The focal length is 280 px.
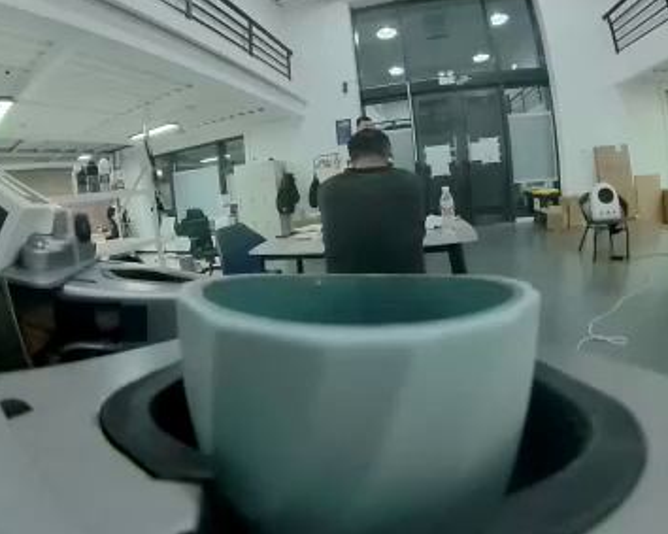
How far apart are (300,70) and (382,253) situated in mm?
4994

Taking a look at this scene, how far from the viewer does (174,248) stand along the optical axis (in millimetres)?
4164

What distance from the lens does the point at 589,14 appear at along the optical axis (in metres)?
2.498

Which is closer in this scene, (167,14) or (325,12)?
(167,14)

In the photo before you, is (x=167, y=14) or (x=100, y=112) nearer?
(x=167, y=14)

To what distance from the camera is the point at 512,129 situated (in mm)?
3972

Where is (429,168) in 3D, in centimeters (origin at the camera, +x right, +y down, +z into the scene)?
(168.3, -169.1, 461.5)

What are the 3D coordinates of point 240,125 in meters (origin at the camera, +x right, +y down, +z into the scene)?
(-1.839, -2.620, 4.865)

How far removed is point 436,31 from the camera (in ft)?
12.300

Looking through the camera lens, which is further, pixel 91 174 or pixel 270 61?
pixel 270 61

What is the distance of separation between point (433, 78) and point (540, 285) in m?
3.972

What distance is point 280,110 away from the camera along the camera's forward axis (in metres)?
4.251

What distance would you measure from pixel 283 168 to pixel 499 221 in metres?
4.022

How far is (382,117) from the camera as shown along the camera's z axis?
14.835 ft

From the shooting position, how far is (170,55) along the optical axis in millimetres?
2064

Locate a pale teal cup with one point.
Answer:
[363, 419]

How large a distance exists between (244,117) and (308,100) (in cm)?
121.3

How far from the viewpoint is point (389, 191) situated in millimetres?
936
